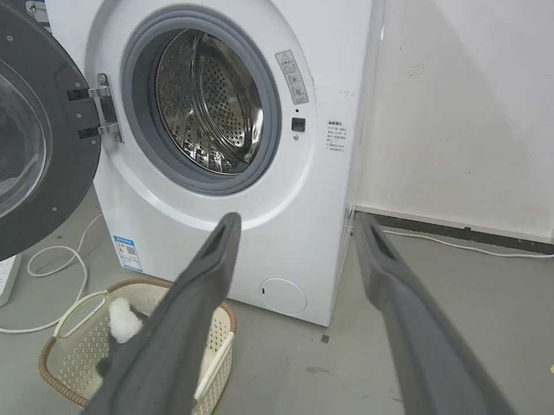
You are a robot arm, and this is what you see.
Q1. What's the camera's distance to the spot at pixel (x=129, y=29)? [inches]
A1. About 19.8 inches.

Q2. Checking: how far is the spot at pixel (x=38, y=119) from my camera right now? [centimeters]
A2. About 49.4 centimeters.

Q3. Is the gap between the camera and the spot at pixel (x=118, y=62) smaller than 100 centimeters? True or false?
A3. True.

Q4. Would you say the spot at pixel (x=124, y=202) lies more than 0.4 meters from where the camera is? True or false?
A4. True.

